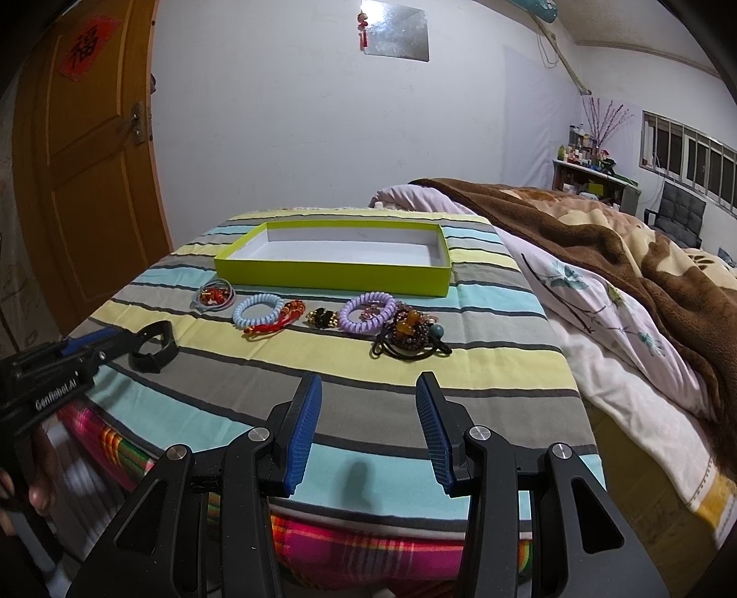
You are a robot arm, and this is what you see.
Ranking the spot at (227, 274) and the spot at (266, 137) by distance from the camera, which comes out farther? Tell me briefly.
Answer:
The spot at (266, 137) sits farther back.
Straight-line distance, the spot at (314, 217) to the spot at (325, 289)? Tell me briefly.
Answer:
~29.7 centimetres
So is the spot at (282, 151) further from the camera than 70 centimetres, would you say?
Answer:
Yes
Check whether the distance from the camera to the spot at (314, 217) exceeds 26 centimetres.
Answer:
Yes
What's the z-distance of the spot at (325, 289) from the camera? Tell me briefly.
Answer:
30.9 centimetres or so.
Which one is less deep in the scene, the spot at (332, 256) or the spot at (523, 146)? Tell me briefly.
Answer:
the spot at (332, 256)
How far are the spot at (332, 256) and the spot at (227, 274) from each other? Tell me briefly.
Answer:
Roughly 14.2 centimetres.
